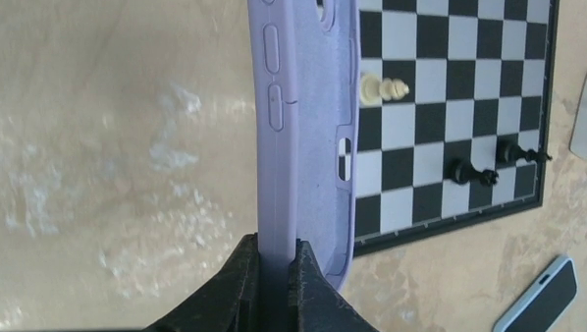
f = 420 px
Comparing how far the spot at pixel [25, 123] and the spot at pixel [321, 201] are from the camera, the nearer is the spot at pixel [321, 201].
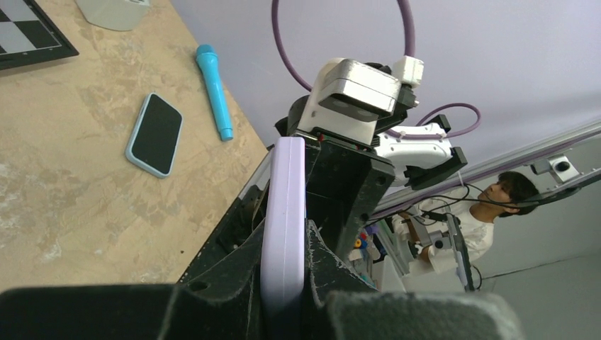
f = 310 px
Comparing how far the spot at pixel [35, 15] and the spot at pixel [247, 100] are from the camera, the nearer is the spot at pixel [35, 15].
